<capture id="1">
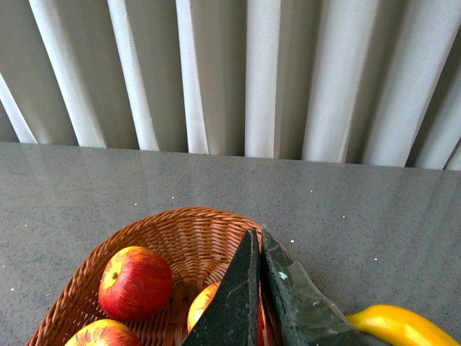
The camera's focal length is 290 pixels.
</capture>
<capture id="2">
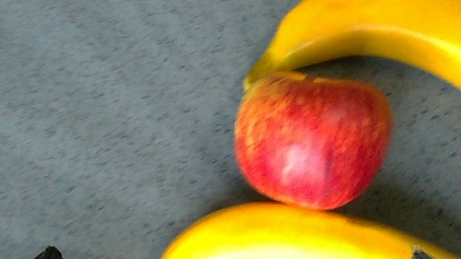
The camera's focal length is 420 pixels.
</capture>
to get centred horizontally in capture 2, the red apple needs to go left.
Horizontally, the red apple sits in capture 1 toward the left.
